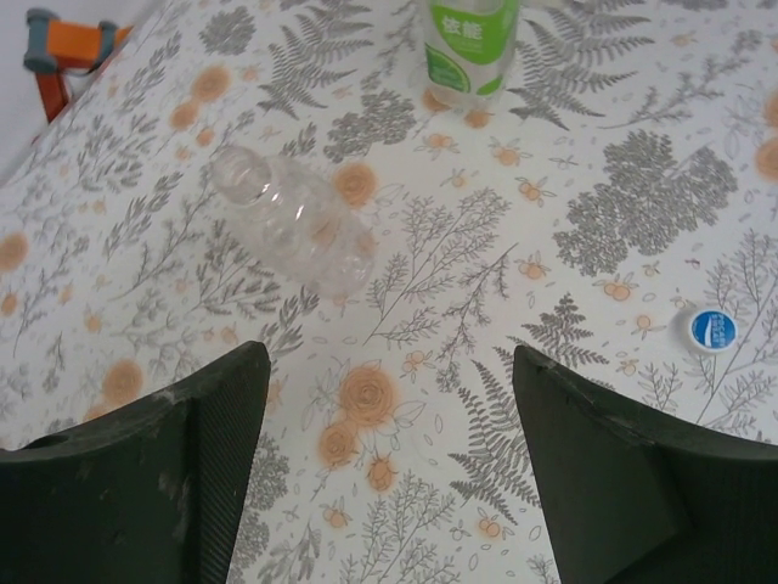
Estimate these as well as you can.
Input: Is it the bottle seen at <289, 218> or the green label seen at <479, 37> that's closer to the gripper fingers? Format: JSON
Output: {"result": "bottle"}
